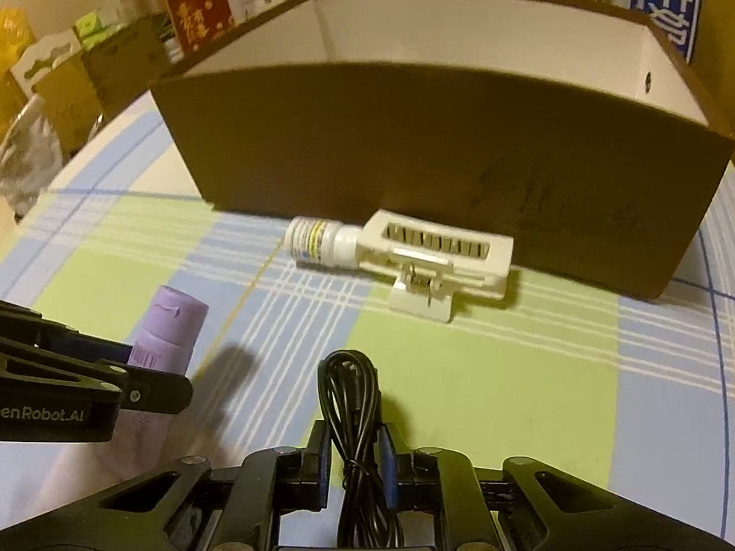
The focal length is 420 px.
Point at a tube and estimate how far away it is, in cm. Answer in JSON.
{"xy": [169, 331], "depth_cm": 18.1}
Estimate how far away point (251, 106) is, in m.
0.213
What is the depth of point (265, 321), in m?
0.244
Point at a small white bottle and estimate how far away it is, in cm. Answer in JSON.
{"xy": [320, 242], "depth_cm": 24.2}
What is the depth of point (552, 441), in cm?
17.7
